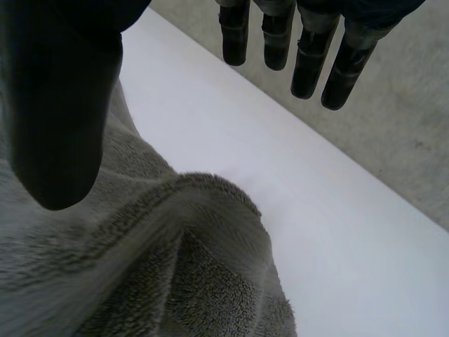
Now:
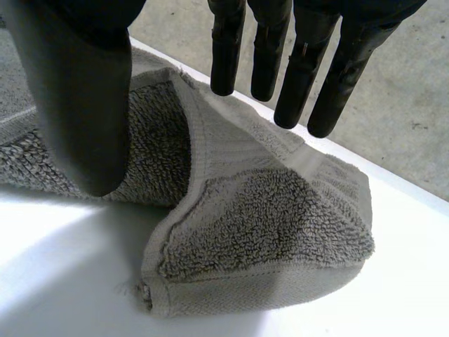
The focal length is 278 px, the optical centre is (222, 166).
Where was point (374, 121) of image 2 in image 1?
[378, 133]
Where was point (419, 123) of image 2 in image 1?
[422, 142]
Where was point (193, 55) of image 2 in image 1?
[215, 43]
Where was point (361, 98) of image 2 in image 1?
[369, 109]
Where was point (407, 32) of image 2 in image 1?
[428, 48]
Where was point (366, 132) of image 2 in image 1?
[369, 143]
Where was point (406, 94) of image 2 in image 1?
[415, 112]
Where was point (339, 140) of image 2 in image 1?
[342, 146]
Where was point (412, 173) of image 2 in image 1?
[407, 189]
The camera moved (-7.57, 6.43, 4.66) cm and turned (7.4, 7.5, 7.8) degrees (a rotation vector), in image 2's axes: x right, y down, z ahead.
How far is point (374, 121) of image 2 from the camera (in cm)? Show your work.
Same point in image 1: (378, 133)
Lens distortion: small
Without the rotation = (378, 133) rotated by (-7.4, -7.5, -7.8) degrees = (329, 153)
Disparity in x = 329 − 374 = -45 px
Pixels from centre = 329 − 222 = 107 px
Depth = (focal length × move right − pixels from centre × move ahead) / disparity = (278 × (-7.57) − 107 × 4.66) / (-45) = (-2104.46 − 498.62) / (-45) = -2603.08 / (-45) = 57.8 cm
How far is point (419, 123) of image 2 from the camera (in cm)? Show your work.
Same point in image 1: (422, 142)
Lens distortion: small
Without the rotation = (422, 142) rotated by (-7.4, -7.5, -7.8) degrees = (368, 156)
Disparity in x = 368 − 419 = -51 px
Pixels from centre = 368 − 222 = 146 px
Depth = (focal length × move right − pixels from centre × move ahead) / disparity = (278 × (-7.57) − 146 × 4.66) / (-51) = (-2104.46 − 680.36) / (-51) = -2784.82 / (-51) = 54.6 cm
